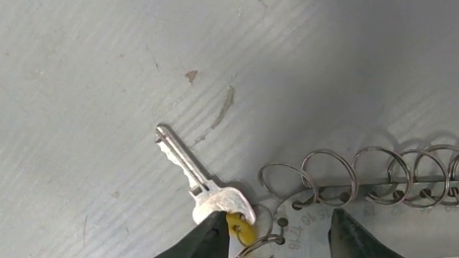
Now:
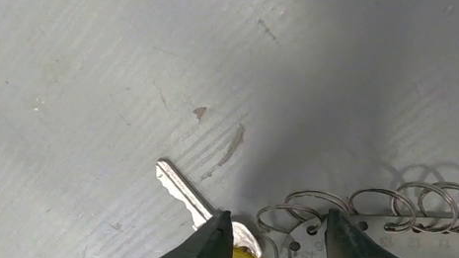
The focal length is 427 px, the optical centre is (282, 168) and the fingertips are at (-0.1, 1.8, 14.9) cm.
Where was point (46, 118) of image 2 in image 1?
[46, 88]
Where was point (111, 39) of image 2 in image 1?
[105, 7]
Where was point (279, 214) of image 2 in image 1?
[274, 181]
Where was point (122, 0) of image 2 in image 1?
out of view
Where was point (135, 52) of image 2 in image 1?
[129, 19]
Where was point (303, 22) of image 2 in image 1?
out of view
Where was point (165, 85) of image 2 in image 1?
[157, 50]
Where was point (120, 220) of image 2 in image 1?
[119, 188]
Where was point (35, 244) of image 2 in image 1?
[38, 216]
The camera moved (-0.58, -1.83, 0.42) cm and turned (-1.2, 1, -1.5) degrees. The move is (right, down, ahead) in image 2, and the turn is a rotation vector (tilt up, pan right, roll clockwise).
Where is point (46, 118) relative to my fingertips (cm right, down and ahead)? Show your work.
Match in image 1: (46, 88)
Lens distortion: small
Corrected for the turn = (46, 88) rotated by (1.2, -1, 1.5) degrees = (37, 72)
Disparity in y = 72 - 118 = -46 px
Pixels from centre = 72 - 168 = -96 px
Depth = (focal length * move down - pixels from centre * move ahead) / disparity = (427 * (-1.83) - (-96) * 0.42) / (-46) = (-781.41 - (-40.32)) / (-46) = -741.09 / (-46) = 16.1 cm
Right of the camera = (x - centre x) * depth / focal length = (46 - 282) * 16.1 / 427 = -8.9 cm
Down from the camera = (y - centre y) * depth / focal length = (118 - 168) * 16.1 / 427 = -1.9 cm
Offset = (right, down, depth) - fingertips = (-8.9, -1.9, 16.1) - (-0.1, 1.8, 14.9) = (-8.8, -3.7, 1.2) cm
Between the fingers? no
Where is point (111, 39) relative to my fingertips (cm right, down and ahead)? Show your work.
Match in image 1: (105, 7)
Lens distortion: small
Corrected for the turn = (105, 7) rotated by (1.2, -1, 1.5) degrees = (99, -9)
Disparity in y = -9 - 39 = -48 px
Pixels from centre = -9 - 168 = -177 px
Depth = (focal length * move down - pixels from centre * move ahead) / disparity = (427 * (-1.83) - (-177) * 0.42) / (-48) = (-781.41 - (-74.34)) / (-48) = -707.07 / (-48) = 14.7 cm
Right of the camera = (x - centre x) * depth / focal length = (111 - 282) * 14.7 / 427 = -5.9 cm
Down from the camera = (y - centre y) * depth / focal length = (39 - 168) * 14.7 / 427 = -4.4 cm
Offset = (right, down, depth) - fingertips = (-5.9, -4.4, 14.7) - (-0.1, 1.8, 14.9) = (-5.8, -6.2, -0.2) cm
Between the fingers? no
